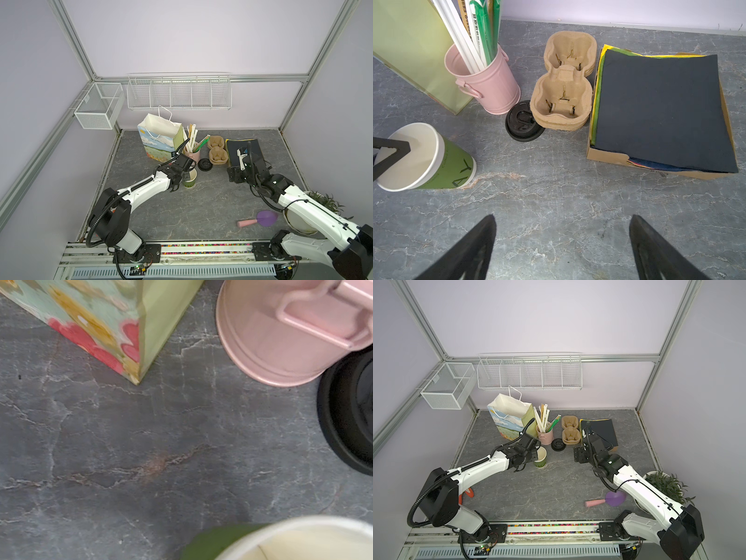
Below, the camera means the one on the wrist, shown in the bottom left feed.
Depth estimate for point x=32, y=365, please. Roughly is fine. roughly 19 centimetres
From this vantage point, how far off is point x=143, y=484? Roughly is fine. roughly 19 centimetres
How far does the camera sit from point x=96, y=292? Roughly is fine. roughly 12 centimetres
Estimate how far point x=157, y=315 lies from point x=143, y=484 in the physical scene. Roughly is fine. roughly 9 centimetres
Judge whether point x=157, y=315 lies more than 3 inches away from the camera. yep
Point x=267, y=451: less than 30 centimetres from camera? yep
